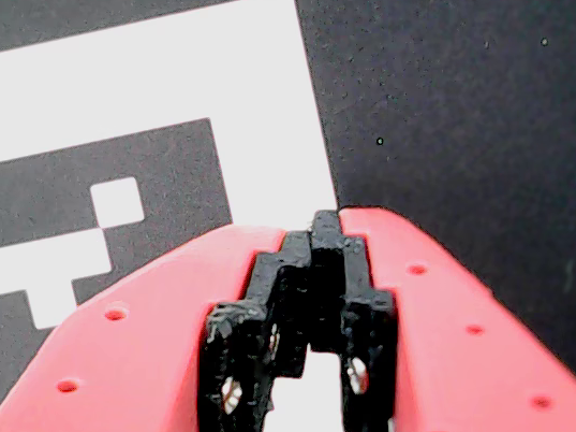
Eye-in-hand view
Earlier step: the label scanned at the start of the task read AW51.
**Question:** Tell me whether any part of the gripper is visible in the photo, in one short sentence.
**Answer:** Yes, part of the gripper is visible.

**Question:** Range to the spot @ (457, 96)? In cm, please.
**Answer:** 13.0

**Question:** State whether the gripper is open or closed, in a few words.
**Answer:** It looks closed.

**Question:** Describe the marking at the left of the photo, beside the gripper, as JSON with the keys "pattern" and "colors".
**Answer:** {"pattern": "blocky squares inside a thick border", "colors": ["white", "black"]}

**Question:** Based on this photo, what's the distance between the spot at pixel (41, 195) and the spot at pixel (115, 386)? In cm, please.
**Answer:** 7.7

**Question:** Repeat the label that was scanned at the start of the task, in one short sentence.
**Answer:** The label scanned at the start of the task was AW51.

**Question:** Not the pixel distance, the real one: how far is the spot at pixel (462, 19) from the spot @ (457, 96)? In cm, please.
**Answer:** 1.4

